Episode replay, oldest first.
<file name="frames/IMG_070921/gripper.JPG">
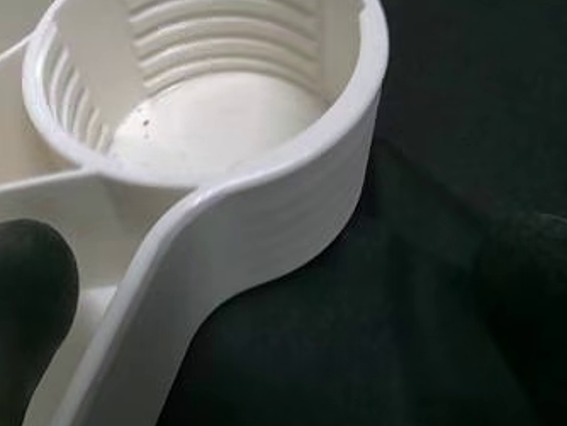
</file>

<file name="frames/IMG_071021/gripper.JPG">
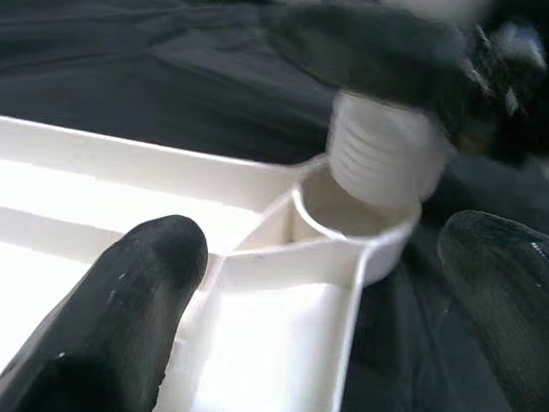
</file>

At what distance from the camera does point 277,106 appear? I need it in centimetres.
about 28.5 cm
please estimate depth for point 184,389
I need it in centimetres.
about 14.0 cm
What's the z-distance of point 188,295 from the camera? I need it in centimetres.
about 9.0 cm
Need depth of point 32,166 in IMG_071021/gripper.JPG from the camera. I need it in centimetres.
about 22.7 cm
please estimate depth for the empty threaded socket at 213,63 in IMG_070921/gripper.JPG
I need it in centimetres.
about 13.3 cm
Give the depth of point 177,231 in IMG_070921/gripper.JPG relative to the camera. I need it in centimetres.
about 8.2 cm
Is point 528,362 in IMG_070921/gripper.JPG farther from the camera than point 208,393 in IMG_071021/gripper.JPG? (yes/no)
no
